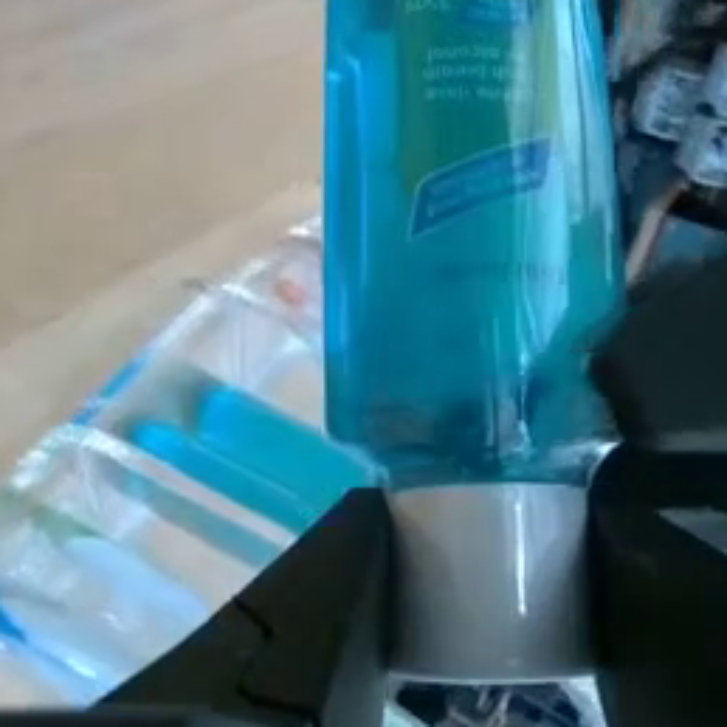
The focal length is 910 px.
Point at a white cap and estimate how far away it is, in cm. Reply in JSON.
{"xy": [491, 584], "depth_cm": 9.4}
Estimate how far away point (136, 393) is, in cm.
26.3
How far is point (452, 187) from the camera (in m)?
0.103
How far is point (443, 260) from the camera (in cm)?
10.2
